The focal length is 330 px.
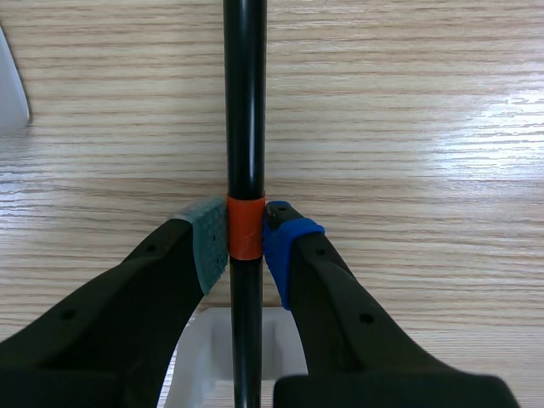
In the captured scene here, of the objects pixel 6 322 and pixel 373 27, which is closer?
pixel 373 27

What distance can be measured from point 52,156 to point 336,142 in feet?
0.36

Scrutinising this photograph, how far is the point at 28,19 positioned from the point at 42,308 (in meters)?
0.13

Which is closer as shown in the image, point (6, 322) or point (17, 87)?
point (17, 87)

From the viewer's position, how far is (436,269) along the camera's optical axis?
0.502ft

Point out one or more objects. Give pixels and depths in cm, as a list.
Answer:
- black charging rod (245, 102): 9.3 cm
- small white stand (197, 344): 14.6 cm

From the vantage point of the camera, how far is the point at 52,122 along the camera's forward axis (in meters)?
0.12

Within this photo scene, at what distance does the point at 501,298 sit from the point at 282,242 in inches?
5.25

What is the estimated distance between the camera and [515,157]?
12.9 cm

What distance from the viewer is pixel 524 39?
0.360ft

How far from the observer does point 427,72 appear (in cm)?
11.5

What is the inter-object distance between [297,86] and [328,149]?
0.086ft

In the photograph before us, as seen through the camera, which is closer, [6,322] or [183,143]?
[183,143]

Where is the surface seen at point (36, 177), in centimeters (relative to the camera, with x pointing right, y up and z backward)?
(-9.7, 1.0, -13.2)

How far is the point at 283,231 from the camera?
9.4cm

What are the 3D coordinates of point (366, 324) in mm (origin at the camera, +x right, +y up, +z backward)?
(16, -22, -61)

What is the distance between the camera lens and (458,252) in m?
0.15

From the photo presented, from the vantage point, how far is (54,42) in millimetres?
110
